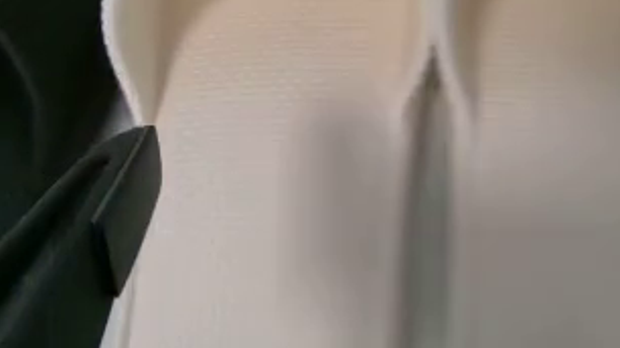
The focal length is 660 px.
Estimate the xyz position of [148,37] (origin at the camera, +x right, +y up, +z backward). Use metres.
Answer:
(-0.052, 0.044, -0.217)

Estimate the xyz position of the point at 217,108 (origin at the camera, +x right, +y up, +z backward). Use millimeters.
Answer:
(-30, 22, -223)

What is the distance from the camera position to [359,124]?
0.702ft

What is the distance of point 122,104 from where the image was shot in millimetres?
231

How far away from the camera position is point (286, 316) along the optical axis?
0.620 ft

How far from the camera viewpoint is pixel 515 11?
224 mm

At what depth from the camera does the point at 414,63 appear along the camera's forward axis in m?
0.221

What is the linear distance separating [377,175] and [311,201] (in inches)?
0.88

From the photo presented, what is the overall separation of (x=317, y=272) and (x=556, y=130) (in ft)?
0.286

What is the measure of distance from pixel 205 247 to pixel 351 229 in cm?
4.4

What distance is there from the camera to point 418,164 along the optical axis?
20.5 centimetres

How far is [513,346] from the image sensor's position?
0.176 meters

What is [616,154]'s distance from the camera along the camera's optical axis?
0.196 m

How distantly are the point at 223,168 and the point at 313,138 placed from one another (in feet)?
0.098
